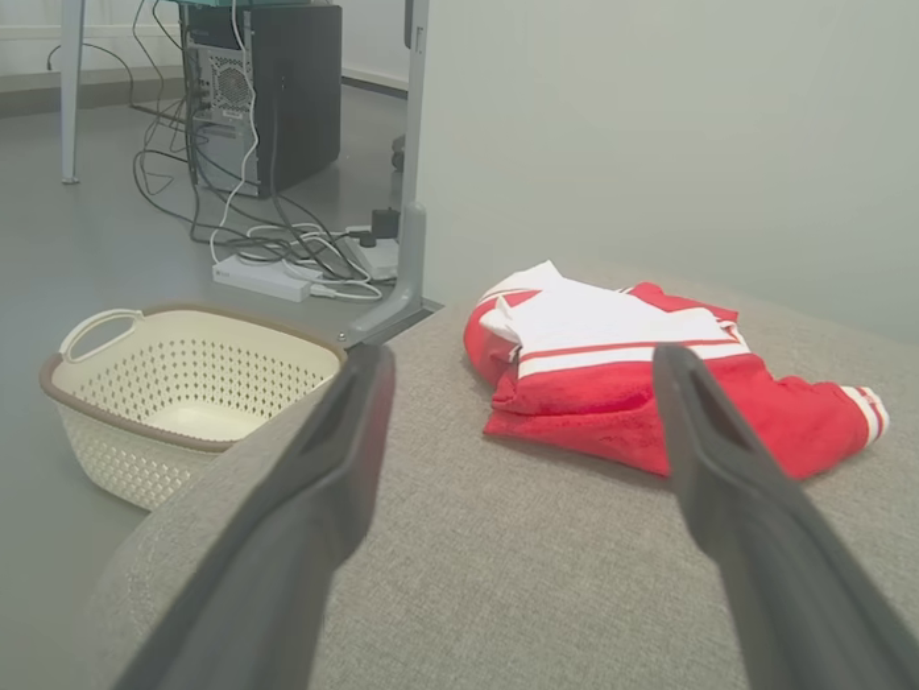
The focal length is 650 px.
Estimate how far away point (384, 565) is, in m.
0.26
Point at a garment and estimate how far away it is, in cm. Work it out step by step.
Pixel: (561, 335)
Endpoints: (464, 334), (882, 432)
Apparent span = sqrt((882 - 464)^2 + (432 - 334)^2) = 429 px
Actual span: about 22.9 cm
Distance from the camera = focal length * actual span / apparent span = 650 * 22.9 / 429 = 34.7 cm
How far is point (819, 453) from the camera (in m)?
0.31
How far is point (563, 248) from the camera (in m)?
0.95
